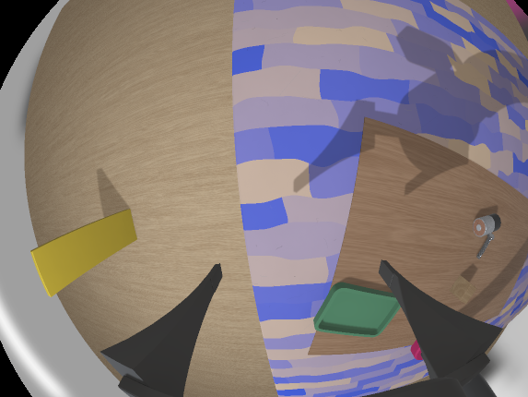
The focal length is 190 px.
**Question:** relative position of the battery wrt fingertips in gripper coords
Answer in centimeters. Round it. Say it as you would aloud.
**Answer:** Twenty-five centimetres right, then one centimetre up, then four centimetres forward.

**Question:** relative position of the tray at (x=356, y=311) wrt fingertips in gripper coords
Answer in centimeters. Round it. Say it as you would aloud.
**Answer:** Seven centimetres right, then eleven centimetres down, then six centimetres forward.

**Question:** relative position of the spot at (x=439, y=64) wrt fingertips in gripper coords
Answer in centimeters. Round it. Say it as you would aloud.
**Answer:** Eighteen centimetres right, then twenty-one centimetres up, then eight centimetres forward.

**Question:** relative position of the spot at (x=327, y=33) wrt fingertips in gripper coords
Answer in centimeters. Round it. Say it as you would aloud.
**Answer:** Three centimetres right, then twenty-one centimetres up, then eight centimetres forward.

